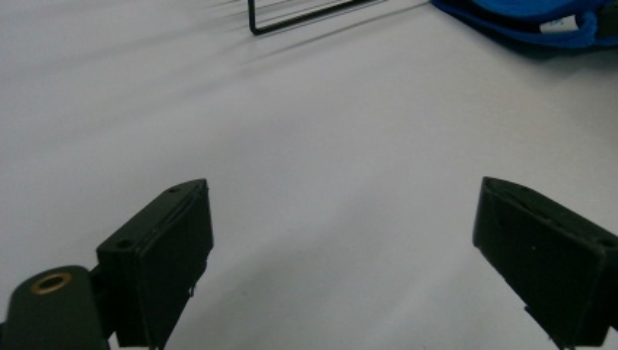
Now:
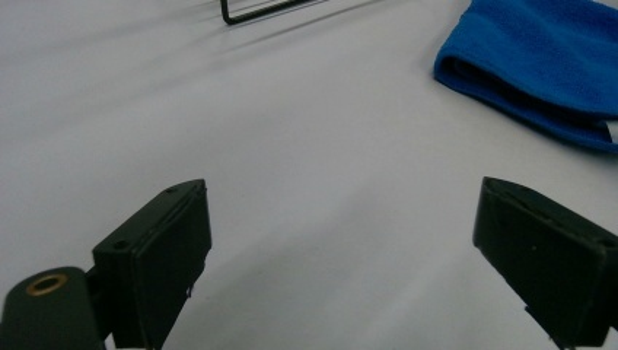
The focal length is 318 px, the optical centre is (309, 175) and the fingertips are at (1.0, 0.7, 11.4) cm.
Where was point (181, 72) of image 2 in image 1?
[209, 79]
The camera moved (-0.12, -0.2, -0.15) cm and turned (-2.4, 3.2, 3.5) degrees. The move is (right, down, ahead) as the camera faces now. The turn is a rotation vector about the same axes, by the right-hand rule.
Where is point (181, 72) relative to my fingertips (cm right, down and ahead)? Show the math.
Match in image 1: (209, 79)
Lens distortion: small
With the camera's turn undone = (209, 79) rotated by (2.4, -3.2, -3.5) degrees = (181, 69)
Disparity in y = 69 - 72 = -3 px, too small to triangulate
Estimated depth ~ 18.9 cm
Right of the camera = (x - centre x) * depth / focal length = (181 - 309) * 18.9 / 318 = -7.6 cm
Down from the camera = (y - centre y) * depth / focal length = (72 - 175) * 18.9 / 318 = -6.1 cm
From the fingertips = (right, down, depth) - fingertips = (-7.6, -6.1, 18.9) - (1.0, 0.7, 11.4) = (-8.6, -6.8, 7.5) cm
Between the fingers? no
